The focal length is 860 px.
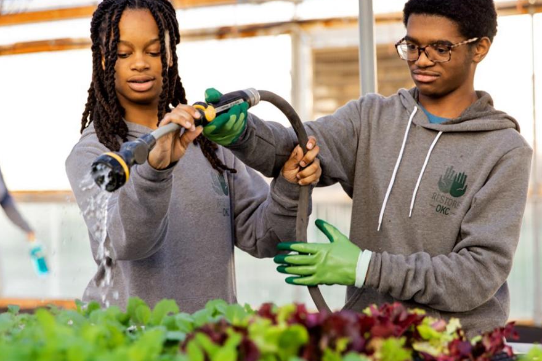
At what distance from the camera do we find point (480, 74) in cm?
560

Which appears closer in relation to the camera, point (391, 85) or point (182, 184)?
point (182, 184)

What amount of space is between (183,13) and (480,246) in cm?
475

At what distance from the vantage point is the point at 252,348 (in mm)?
1076

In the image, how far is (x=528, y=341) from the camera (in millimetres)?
5180

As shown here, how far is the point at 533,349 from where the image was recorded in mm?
1228

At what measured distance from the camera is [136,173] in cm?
159

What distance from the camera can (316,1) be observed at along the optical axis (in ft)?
19.2

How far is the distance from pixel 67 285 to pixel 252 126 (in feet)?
17.0

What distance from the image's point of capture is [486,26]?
6.19ft

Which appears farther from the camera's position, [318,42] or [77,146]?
[318,42]

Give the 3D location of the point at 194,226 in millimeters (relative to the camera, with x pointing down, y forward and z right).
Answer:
(98, 1834, -163)

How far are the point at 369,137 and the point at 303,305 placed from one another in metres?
0.70

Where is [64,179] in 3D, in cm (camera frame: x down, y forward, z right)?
(0, 656, -159)

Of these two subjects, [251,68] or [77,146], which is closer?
[77,146]

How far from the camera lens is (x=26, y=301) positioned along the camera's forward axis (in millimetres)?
6766

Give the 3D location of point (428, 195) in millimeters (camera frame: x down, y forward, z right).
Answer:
(33, 1830, 337)

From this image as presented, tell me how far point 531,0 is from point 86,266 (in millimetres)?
3778

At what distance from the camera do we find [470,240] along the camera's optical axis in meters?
1.73

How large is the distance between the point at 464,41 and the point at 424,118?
0.62 feet

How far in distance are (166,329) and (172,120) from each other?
433 mm
